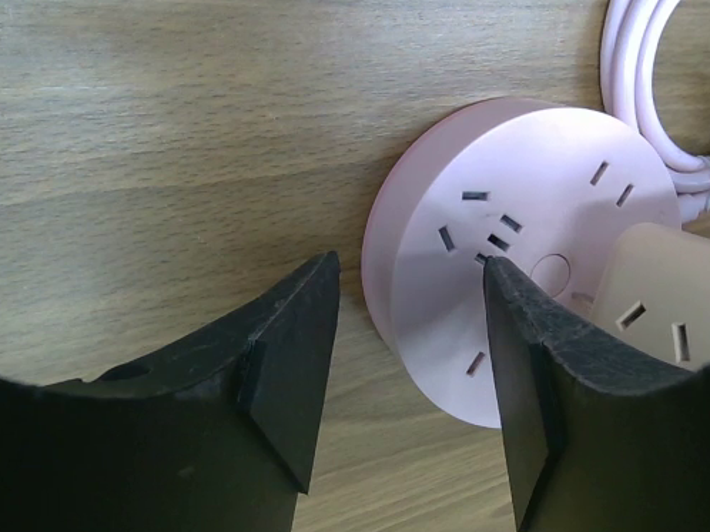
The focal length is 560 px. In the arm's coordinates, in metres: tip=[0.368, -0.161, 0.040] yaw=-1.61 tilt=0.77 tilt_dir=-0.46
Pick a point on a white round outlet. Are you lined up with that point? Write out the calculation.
White round outlet: pixel (538, 183)
Where the gripper would land if lowered vertically: (411, 265)
Error right in the image: about 0.036 m
Error up in the image: about 0.020 m
Image right, in the arm's axes = (cos(yaw), sin(yaw)) = (cos(-1.61), sin(-1.61)) = (-0.039, -0.999)
Image up, in the arm's axes = (-sin(yaw), cos(yaw)) = (0.999, -0.039)
Move = error right * image right + error up * image up = 0.036 * (-0.039, -0.999) + 0.020 * (0.999, -0.039) = (0.019, -0.037) m
Target = tip + move = (0.368, -0.161) + (0.019, -0.037) = (0.387, -0.198) m
Distance to move = sqrt(0.019^2 + (-0.037)^2) = 0.042 m
Lined up (within 0.02 m)? 0.042 >= 0.02, so no
